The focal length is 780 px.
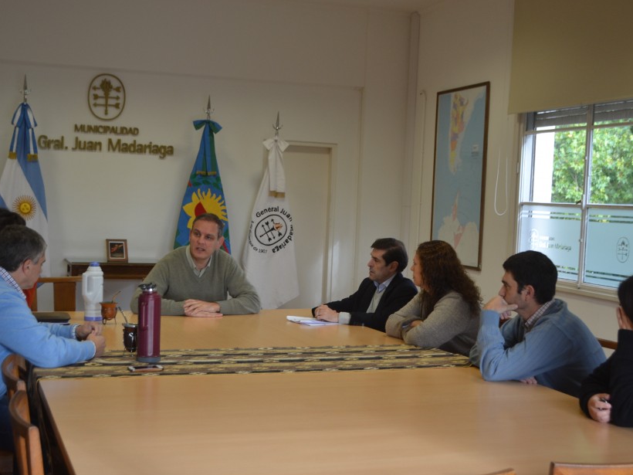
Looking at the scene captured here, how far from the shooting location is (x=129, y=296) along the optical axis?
7048 mm

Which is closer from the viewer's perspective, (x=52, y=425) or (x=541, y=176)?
(x=52, y=425)

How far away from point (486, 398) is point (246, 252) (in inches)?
189

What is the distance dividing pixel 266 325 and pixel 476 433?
6.01 ft

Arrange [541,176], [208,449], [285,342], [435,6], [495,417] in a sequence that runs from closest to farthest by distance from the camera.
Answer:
1. [208,449]
2. [495,417]
3. [285,342]
4. [541,176]
5. [435,6]

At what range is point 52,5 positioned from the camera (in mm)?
6592

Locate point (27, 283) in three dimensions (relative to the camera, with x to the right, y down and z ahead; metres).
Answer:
(-1.01, 0.16, 2.74)

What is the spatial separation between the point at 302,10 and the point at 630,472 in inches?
250

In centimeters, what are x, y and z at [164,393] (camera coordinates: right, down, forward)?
(-47, 48, 241)

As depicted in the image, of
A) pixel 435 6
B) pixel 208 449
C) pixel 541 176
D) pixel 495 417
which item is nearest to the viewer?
pixel 208 449

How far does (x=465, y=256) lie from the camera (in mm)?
6737

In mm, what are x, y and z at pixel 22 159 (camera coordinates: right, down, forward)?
(-2393, -633, 6404)

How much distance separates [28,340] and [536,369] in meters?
1.70

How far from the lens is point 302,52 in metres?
7.32

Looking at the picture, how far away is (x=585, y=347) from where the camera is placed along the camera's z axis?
270cm

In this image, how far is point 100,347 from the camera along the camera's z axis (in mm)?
2878

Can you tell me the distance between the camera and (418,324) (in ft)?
11.2

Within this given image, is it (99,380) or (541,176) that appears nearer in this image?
(99,380)

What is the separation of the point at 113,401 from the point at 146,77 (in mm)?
5067

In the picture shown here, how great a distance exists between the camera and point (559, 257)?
5.71 m

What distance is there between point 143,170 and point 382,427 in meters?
5.24

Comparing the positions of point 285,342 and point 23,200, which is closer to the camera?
point 285,342

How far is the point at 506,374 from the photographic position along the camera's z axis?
2.71 meters
